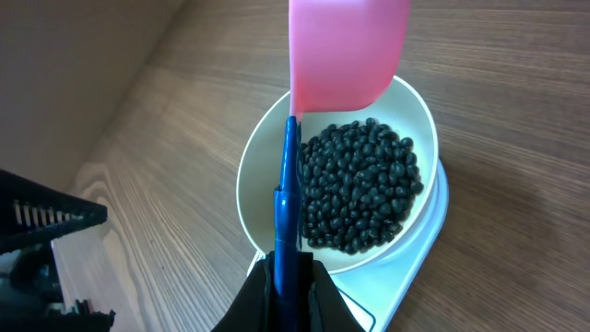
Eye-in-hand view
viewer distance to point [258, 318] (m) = 0.061
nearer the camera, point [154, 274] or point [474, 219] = point [474, 219]
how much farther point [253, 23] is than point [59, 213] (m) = 0.345
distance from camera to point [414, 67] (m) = 0.331
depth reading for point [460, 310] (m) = 0.229
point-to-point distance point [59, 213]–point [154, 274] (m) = 0.273
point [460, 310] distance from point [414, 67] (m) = 0.243
